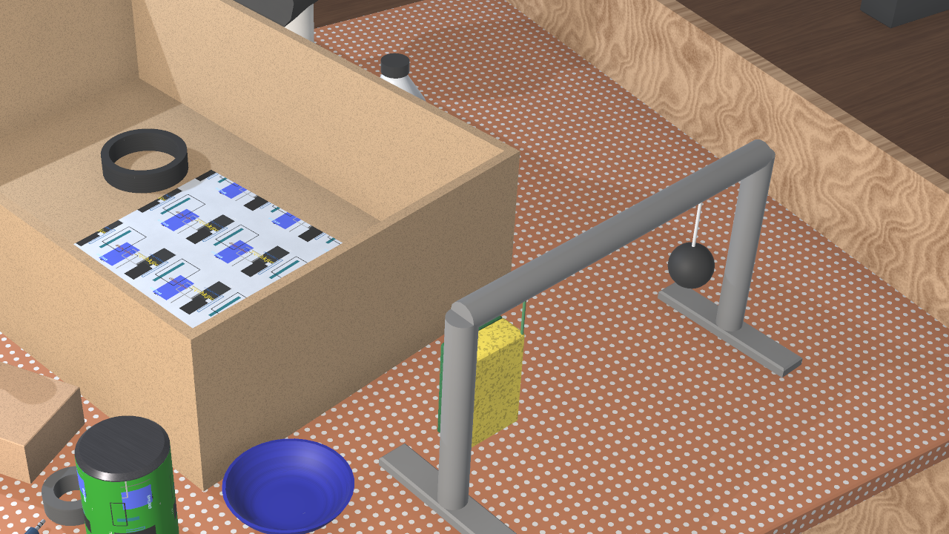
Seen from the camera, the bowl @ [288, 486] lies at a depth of 1.34m.
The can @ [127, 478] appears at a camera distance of 1.20m.
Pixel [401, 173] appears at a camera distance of 1.60m.
